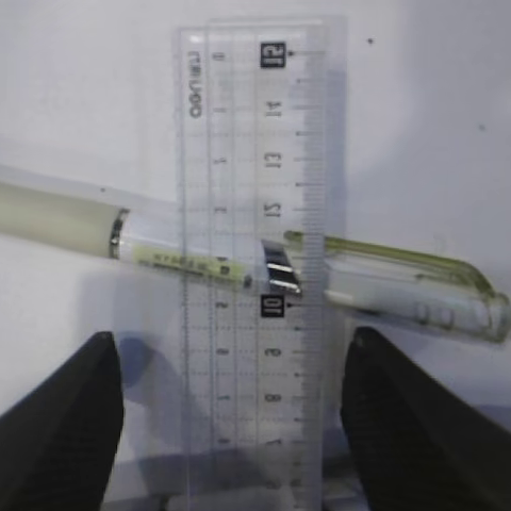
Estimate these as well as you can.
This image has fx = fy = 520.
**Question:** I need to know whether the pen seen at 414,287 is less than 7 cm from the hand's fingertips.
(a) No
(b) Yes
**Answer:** b

